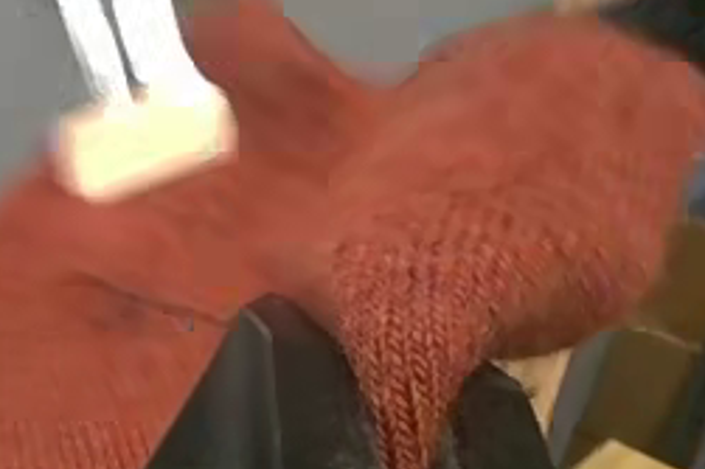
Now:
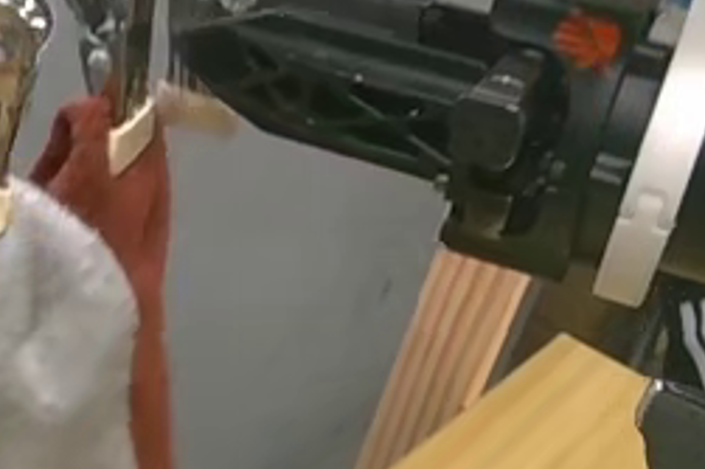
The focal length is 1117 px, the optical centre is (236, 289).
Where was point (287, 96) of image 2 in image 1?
moved
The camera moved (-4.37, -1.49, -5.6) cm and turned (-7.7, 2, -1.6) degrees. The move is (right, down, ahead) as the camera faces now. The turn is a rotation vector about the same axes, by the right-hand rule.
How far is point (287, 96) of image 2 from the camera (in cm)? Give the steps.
In image 1: it moved, so can't triangulate
Depth by eye ≈ 22.3 cm
